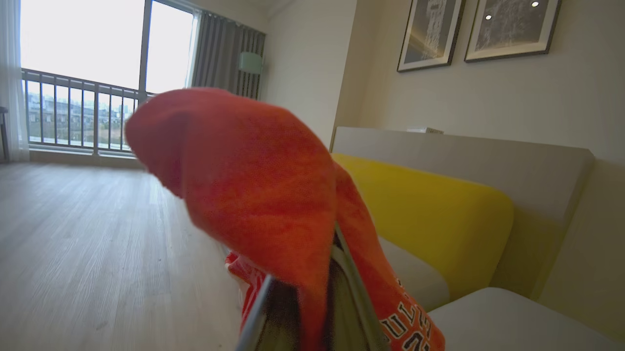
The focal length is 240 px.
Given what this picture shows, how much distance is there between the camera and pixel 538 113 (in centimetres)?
114.0

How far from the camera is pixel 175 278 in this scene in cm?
103.0

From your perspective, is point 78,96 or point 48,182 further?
point 78,96

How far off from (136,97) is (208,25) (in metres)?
1.357

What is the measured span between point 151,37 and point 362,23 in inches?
115.88

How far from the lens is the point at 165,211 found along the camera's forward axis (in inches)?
67.25

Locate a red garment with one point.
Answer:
[254,176]

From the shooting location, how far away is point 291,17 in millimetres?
3011

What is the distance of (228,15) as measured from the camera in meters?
3.295

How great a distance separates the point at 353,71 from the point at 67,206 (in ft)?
7.650

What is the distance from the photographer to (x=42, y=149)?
2455mm

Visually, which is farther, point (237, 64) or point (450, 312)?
point (237, 64)

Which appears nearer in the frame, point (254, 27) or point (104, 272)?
point (104, 272)

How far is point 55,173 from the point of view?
2.169m

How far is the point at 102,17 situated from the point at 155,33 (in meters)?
0.585

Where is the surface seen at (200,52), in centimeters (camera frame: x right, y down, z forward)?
(-148.1, -163.0, 318.6)

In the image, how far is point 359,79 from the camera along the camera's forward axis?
2125 millimetres

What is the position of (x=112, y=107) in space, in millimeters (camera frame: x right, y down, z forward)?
(-2516, -857, 2979)

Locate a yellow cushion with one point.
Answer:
[429,215]
